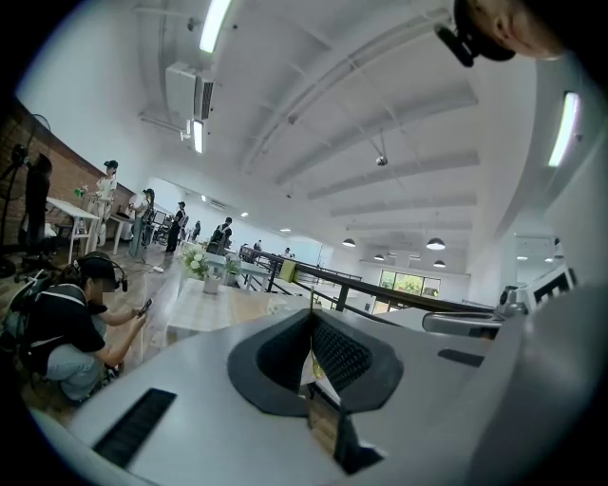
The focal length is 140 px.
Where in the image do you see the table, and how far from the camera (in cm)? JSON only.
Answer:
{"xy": [204, 302], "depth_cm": 50.2}

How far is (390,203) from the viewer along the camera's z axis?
146.99 inches

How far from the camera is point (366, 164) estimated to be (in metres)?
2.698

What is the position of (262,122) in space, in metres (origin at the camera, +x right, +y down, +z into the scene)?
(-0.806, -2.162, 2.074)

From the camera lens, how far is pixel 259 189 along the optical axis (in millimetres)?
4097

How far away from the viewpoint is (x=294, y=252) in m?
5.075

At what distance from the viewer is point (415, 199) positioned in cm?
314.4

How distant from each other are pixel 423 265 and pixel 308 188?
16.985ft

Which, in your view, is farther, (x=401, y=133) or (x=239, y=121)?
(x=239, y=121)

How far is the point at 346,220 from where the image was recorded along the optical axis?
5271 mm

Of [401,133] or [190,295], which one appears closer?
[190,295]

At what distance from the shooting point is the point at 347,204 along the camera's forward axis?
14.816 ft

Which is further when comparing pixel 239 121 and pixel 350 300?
pixel 350 300

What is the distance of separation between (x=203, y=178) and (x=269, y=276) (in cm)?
341.6

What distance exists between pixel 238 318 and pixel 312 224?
15.404 feet

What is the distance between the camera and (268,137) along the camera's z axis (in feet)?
7.610

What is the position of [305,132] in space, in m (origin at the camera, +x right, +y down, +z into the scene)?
(-0.035, -2.046, 2.269)

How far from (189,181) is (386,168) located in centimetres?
482.8
